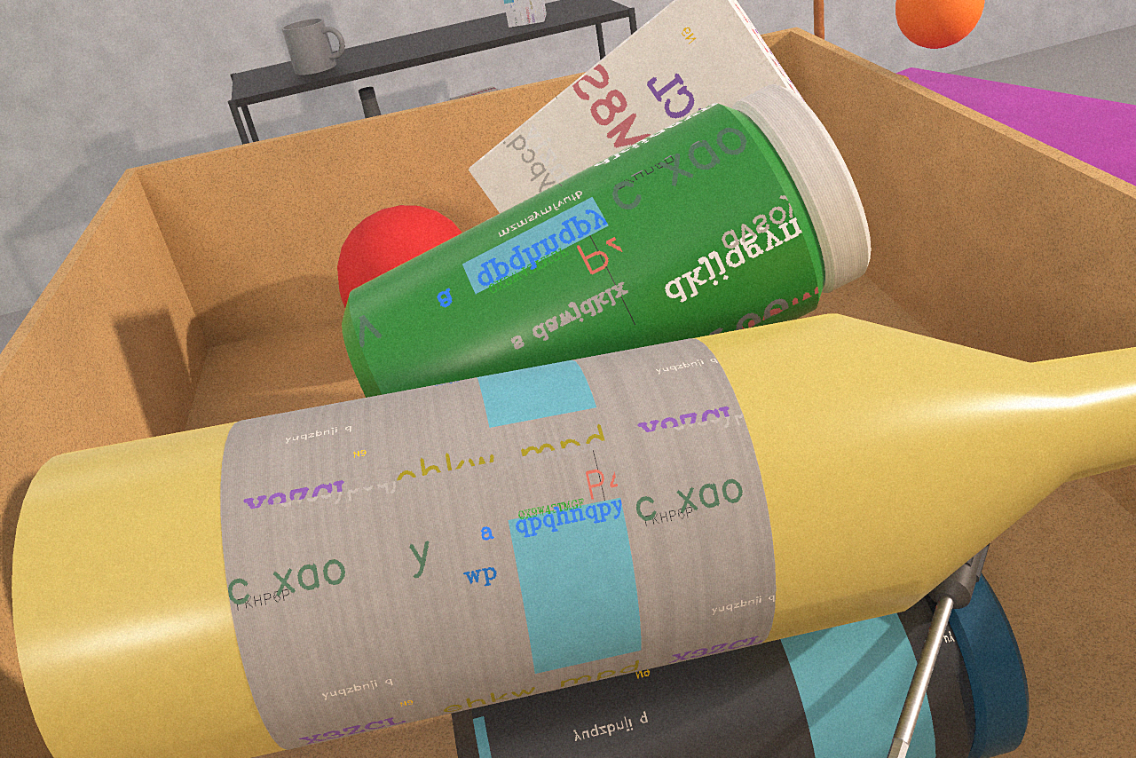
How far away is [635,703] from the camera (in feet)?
0.794

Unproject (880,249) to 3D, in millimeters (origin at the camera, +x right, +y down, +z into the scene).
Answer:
(169, -70, 517)

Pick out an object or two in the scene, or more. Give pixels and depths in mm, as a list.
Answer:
- jar [627, 254]: 268 mm

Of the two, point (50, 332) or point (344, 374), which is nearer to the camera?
point (50, 332)

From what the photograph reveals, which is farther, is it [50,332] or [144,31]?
[144,31]

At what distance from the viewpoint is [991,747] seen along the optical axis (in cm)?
25.5

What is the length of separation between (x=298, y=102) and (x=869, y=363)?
8.527ft

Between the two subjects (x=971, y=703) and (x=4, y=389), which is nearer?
(x=971, y=703)

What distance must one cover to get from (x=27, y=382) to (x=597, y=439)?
0.850ft

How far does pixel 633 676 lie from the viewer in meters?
0.246

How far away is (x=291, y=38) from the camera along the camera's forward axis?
66.45 inches

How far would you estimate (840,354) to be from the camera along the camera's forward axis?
0.216 m

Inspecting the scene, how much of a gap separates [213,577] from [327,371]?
371mm

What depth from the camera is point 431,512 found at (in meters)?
0.194

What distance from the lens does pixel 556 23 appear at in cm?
174.8

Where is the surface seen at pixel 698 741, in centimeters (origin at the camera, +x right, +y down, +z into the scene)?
(3.2, 9.0, 23.9)

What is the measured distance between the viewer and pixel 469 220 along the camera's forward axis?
591 millimetres

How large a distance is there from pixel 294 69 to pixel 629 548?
1.724m
